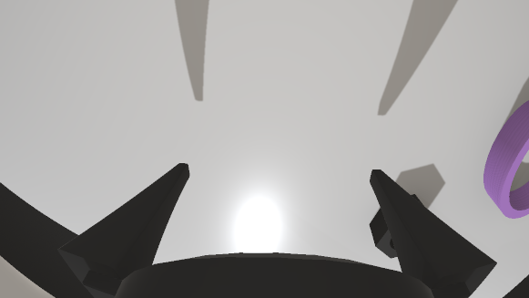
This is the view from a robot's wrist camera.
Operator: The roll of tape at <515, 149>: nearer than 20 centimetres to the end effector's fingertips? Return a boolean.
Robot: True
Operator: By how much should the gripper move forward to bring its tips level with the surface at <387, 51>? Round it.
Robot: About 2 centimetres
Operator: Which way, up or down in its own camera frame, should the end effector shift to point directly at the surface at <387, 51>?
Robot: Up
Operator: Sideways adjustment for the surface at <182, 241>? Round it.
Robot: Left: 8 centimetres
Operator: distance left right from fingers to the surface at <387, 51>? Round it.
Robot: Right: 5 centimetres
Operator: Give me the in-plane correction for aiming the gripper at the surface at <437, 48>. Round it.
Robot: Right: 8 centimetres and up: 6 centimetres
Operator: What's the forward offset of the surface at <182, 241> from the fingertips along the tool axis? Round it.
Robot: About 3 centimetres
